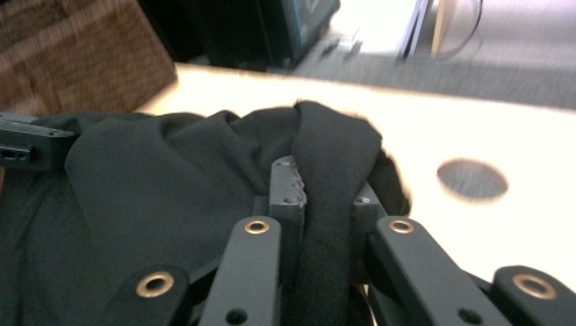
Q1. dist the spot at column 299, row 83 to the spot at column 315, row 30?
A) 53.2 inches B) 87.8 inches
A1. A)

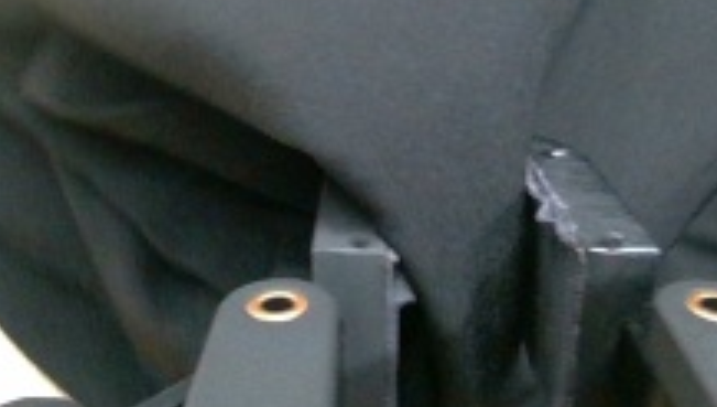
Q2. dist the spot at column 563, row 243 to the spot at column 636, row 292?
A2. 0.4 inches.

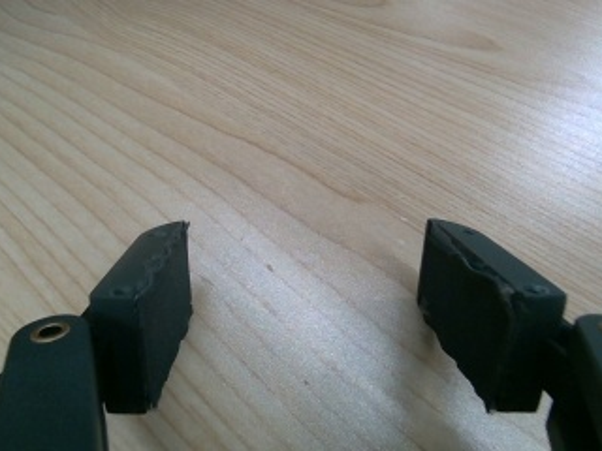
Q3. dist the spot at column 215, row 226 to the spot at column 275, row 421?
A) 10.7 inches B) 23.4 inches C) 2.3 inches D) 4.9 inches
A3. C)

